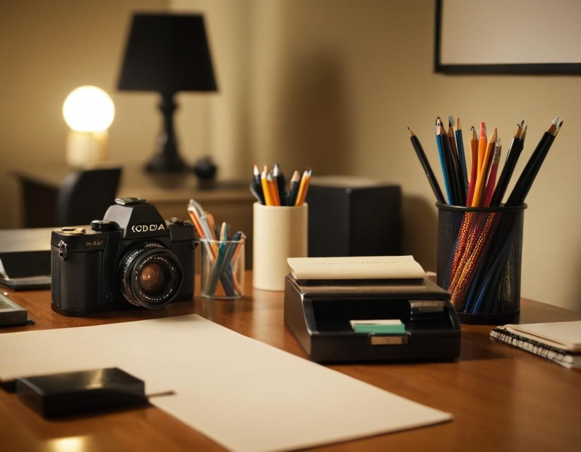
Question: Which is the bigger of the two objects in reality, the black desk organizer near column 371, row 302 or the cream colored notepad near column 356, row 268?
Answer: The black desk organizer.

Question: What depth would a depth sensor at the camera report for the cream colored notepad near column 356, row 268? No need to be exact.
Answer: 1069 mm.

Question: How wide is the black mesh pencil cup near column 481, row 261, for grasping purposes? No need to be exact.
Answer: 76 mm.

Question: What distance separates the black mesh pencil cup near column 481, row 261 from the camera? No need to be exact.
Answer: 1101 mm.

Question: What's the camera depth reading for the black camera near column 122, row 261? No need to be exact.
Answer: 1131 mm.

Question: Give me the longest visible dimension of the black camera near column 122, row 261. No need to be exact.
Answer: 139 mm.

